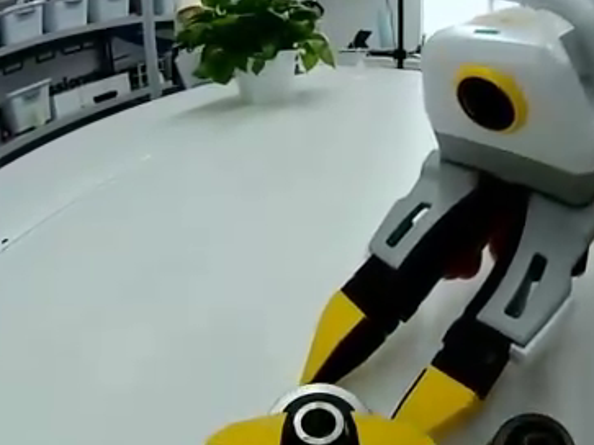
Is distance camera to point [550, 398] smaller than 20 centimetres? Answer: yes
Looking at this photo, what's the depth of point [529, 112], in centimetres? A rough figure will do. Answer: 9 centimetres
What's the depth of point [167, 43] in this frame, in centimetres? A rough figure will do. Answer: 271 centimetres
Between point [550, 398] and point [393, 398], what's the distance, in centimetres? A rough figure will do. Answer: 8 centimetres
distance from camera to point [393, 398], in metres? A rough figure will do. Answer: 0.14 metres
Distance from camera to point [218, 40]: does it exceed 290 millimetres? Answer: yes
